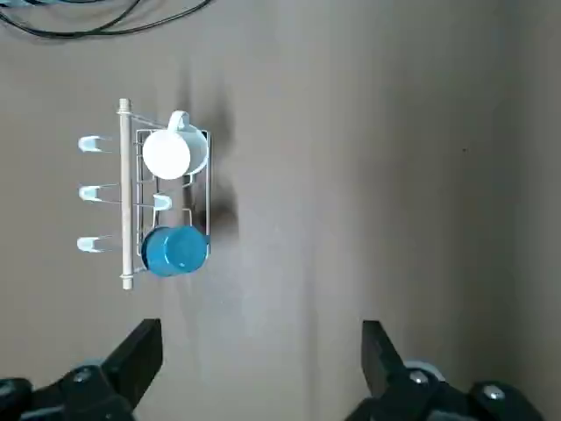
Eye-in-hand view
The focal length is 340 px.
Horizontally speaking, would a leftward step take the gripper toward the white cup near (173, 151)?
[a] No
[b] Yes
b
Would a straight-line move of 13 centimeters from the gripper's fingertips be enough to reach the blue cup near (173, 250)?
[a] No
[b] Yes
a
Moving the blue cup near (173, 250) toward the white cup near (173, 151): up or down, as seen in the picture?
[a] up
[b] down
a
